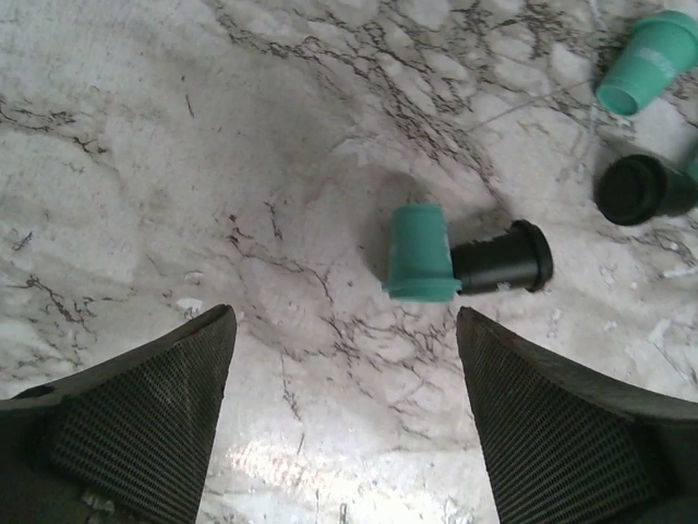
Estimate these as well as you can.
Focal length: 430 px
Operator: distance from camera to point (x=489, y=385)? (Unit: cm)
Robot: ~11.3 cm
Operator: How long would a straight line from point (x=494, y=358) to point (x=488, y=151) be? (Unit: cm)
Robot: ~14.6 cm
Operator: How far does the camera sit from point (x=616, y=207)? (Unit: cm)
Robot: ~21.6 cm
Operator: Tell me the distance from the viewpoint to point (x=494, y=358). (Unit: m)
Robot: ~0.108 m
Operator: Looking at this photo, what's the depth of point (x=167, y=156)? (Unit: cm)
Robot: ~19.6 cm
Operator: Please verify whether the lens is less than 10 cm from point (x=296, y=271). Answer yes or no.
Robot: no
